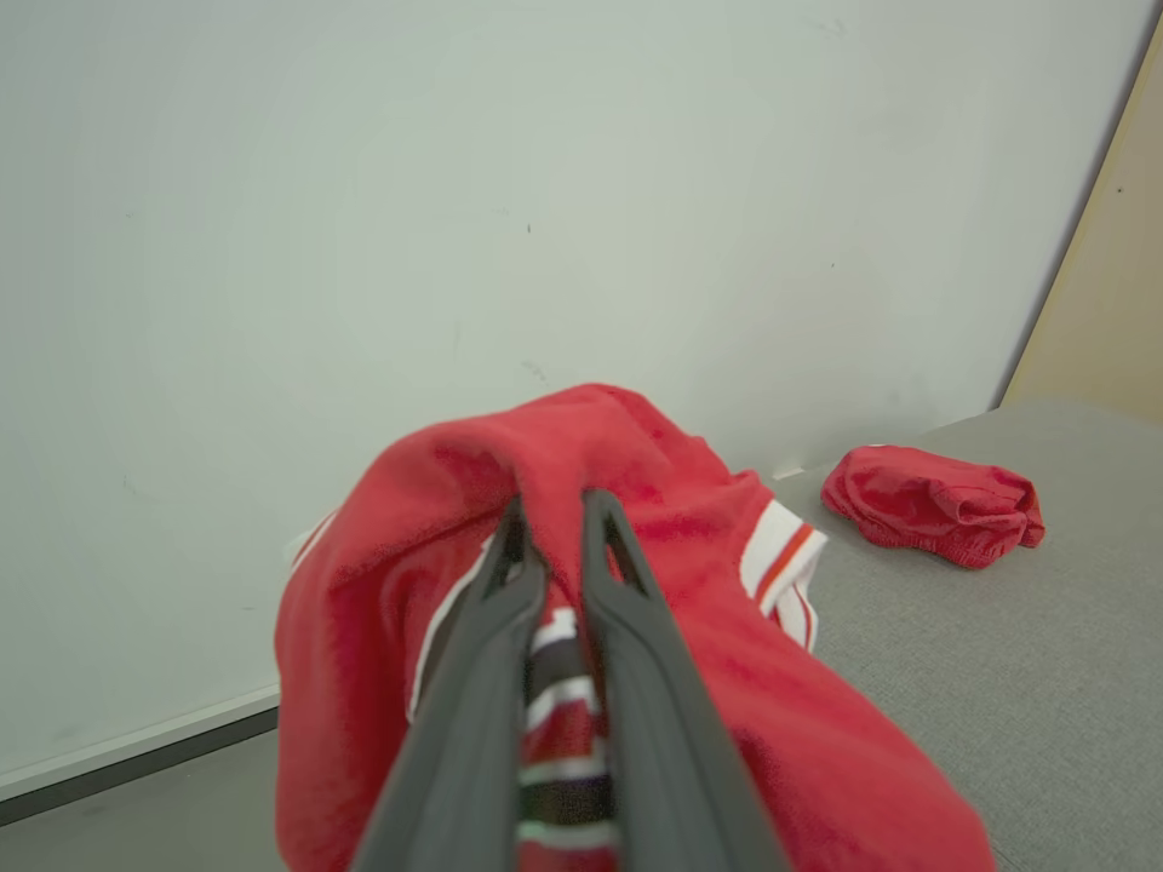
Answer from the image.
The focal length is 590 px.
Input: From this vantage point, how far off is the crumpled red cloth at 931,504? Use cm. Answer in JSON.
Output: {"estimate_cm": 53.0}
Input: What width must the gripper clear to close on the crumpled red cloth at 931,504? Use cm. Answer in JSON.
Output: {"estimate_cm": 8.9}
